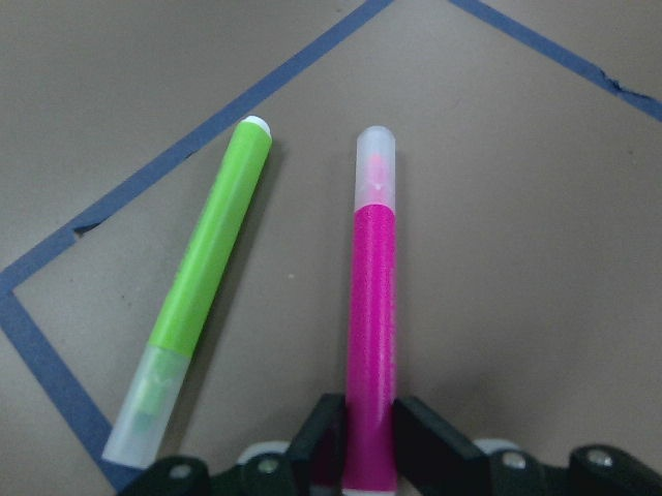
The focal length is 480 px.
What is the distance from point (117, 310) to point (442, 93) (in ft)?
0.525

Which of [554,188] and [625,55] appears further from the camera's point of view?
[625,55]

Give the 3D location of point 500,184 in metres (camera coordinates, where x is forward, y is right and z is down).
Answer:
(0.190, 0.066, -0.025)

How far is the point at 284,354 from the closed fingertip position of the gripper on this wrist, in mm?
36

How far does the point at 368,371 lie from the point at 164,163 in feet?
0.404

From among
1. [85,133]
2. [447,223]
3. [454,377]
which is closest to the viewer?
[454,377]

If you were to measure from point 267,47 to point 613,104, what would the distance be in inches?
6.17

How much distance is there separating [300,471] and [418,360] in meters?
0.068

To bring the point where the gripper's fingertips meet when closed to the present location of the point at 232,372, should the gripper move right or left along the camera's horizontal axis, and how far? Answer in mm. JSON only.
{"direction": "left", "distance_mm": 46}

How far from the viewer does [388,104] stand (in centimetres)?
21.0

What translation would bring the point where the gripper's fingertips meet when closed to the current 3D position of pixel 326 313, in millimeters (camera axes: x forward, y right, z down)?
(11, -14, -34)

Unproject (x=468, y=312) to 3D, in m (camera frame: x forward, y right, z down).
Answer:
(0.169, 0.047, 0.023)

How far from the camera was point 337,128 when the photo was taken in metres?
0.206

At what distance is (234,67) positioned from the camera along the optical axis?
8.85 inches

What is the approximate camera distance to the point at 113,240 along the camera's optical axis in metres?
0.189

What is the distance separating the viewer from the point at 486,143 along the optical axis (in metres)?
0.199

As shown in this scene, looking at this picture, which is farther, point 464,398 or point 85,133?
point 85,133

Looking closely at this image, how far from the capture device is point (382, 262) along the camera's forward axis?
0.164 m

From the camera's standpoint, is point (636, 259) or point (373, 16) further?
point (373, 16)

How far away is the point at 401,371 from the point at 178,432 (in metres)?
0.076

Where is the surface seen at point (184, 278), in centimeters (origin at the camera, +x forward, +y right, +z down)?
(16.4, -5.1, 1.0)

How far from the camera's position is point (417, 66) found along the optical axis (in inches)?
8.62

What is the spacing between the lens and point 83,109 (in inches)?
8.62

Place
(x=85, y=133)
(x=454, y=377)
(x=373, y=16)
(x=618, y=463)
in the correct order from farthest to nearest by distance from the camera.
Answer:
1. (x=373, y=16)
2. (x=85, y=133)
3. (x=454, y=377)
4. (x=618, y=463)

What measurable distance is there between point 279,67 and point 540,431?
0.599ft

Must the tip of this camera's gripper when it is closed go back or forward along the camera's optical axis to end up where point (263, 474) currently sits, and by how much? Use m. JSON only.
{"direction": "back", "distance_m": 0.062}

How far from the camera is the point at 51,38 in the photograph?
241mm
